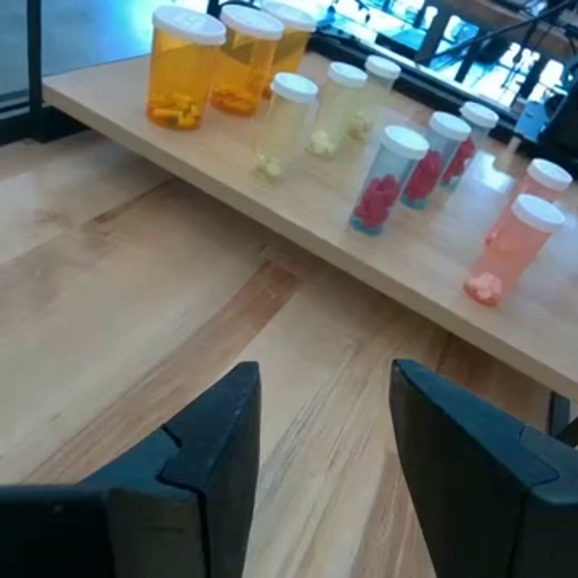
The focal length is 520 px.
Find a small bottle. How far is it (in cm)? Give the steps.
Pixel: (403, 145)
Edge pixels: (360, 231), (410, 130)
Size in pixels = sqrt((410 - 360)**2 + (231 - 130)**2) = 113 px
Physical size ~ 6.3 cm
Depth = focal length * physical size / size in pixels = 520 * 6.3 / 113 = 29.0 cm
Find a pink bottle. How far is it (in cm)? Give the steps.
Pixel: (527, 223)
Edge pixels: (472, 296), (546, 201)
Size in pixels = sqrt((546 - 472)**2 + (296 - 201)**2) = 120 px
Physical size ~ 6.3 cm
Depth = focal length * physical size / size in pixels = 520 * 6.3 / 120 = 27.3 cm
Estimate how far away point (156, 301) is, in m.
0.279
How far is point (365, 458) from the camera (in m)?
0.244
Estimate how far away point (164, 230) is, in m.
0.325
